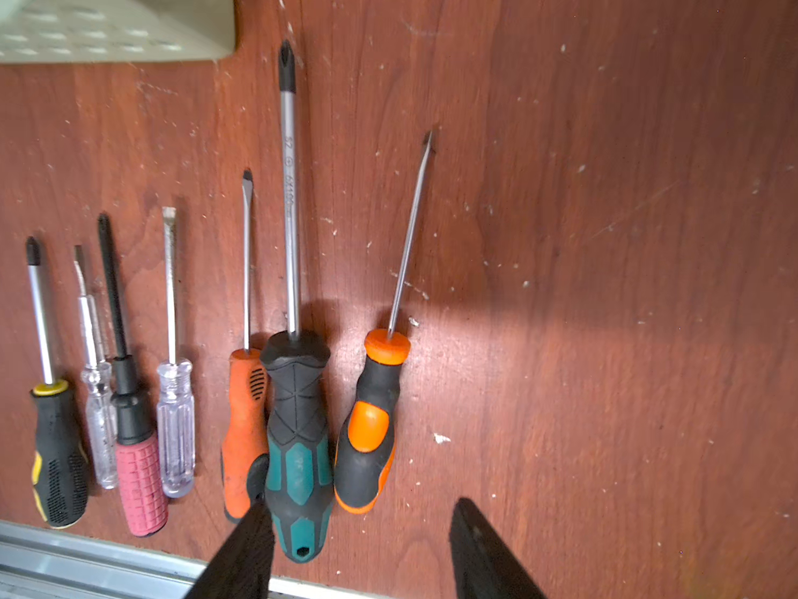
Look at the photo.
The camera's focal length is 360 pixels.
The orange-handled screwdriver at (244, 446): still ahead of the fingertips after they advance 8.2 centimeters in the direction they face?
No
Relative to my fingertips, how far to the side is the orange-handled screwdriver at (244, 446) in centimetres? Leave out the unit. Count right as positive.
-6.0
